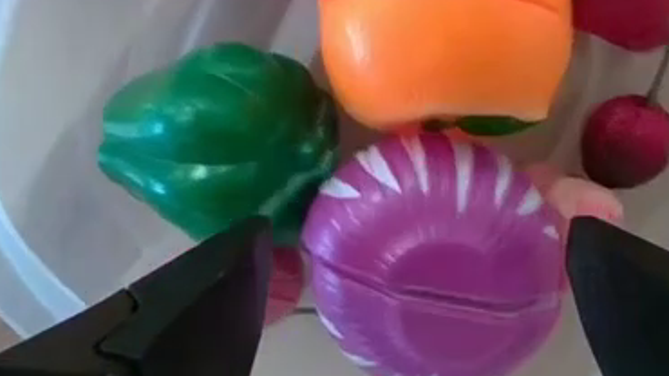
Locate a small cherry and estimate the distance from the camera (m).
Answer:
[628, 140], 0.136 m

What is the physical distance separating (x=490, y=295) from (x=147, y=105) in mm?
78

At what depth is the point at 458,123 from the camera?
0.113 meters

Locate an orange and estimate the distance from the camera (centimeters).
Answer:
(449, 9), 9.9 centimeters

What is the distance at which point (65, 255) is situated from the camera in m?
0.197

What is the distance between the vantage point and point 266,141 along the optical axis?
0.396 ft

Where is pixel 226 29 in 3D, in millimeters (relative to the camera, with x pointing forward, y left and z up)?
(168, 31, 45)

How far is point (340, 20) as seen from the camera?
0.107m

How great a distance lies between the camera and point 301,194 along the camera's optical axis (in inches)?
4.99

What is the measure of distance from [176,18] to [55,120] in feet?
0.171

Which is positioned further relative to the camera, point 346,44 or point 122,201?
point 122,201

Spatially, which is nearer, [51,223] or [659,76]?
[659,76]

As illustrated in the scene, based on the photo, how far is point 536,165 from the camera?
0.507ft

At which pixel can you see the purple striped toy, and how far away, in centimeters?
[427, 257], 10.3 centimeters

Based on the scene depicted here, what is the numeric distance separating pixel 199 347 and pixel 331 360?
0.376 feet

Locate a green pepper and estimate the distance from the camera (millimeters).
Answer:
(216, 140), 119 millimeters

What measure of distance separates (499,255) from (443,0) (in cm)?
4.6

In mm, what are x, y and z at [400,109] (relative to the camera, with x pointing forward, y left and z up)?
(107, -12, 15)

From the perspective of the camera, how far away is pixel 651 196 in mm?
153

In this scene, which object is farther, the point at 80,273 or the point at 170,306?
the point at 80,273

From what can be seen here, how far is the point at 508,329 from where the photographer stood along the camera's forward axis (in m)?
0.105
